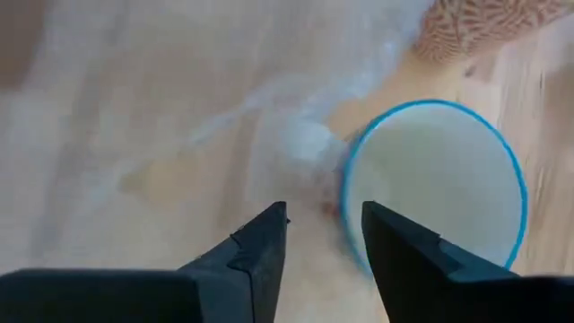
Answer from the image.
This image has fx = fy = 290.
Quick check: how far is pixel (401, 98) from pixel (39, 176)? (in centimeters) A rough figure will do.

approximately 26 cm

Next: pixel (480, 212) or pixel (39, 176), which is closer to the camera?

pixel (39, 176)

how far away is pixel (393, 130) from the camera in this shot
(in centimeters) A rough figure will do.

approximately 22 cm

